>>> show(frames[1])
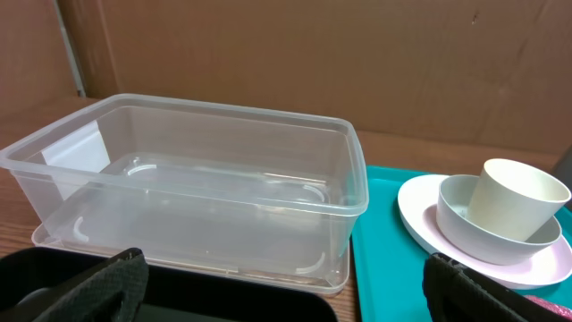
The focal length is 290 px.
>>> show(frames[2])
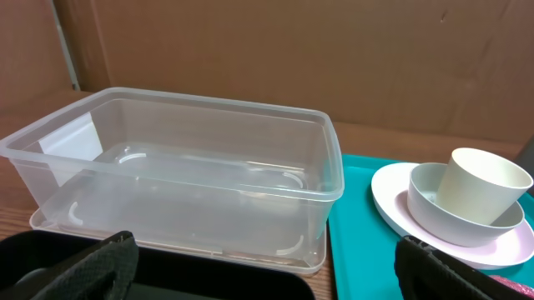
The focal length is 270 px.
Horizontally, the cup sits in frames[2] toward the right.
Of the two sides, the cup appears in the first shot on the right.
